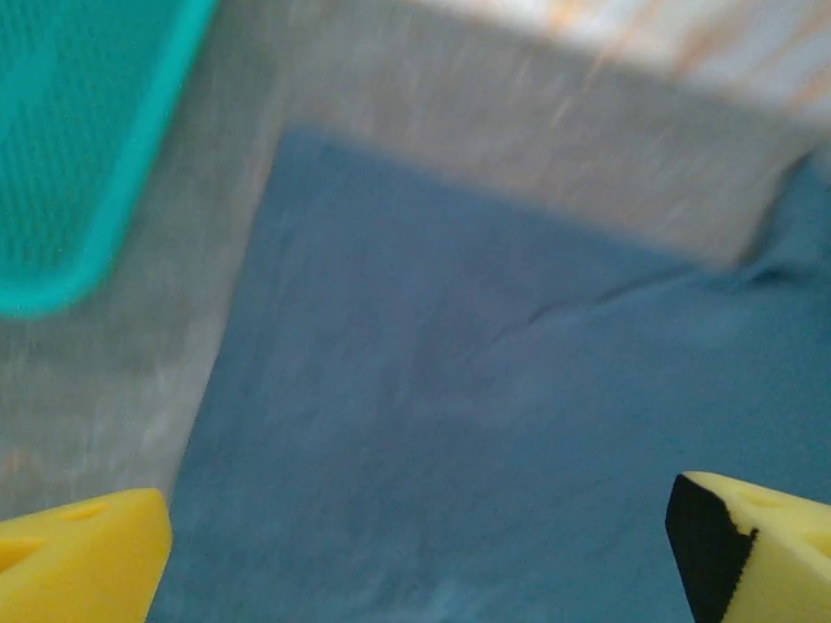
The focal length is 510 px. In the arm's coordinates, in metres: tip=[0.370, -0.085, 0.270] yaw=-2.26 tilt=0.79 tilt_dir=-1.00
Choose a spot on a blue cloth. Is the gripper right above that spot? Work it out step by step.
Blue cloth: pixel (465, 388)
Going straight down, the gripper lands at: (305, 475)
Error right in the image ≈ 0.112 m
Error up in the image ≈ 0.060 m
Image right, in the arm's axes = (cos(yaw), sin(yaw)) = (cos(-2.26), sin(-2.26)) = (-0.636, -0.772)
Image up, in the arm's axes = (-sin(yaw), cos(yaw)) = (0.772, -0.636)
Move = error right * image right + error up * image up = 0.112 * (-0.636, -0.772) + 0.060 * (0.772, -0.636) = (-0.025, -0.125) m
Target = tip + move = (0.370, -0.085) + (-0.025, -0.125) = (0.345, -0.210) m
Length of the move = sqrt((-0.025)^2 + (-0.125)^2) = 0.127 m
Lined up (within 0.02 m)? 0.127 >= 0.02, so no
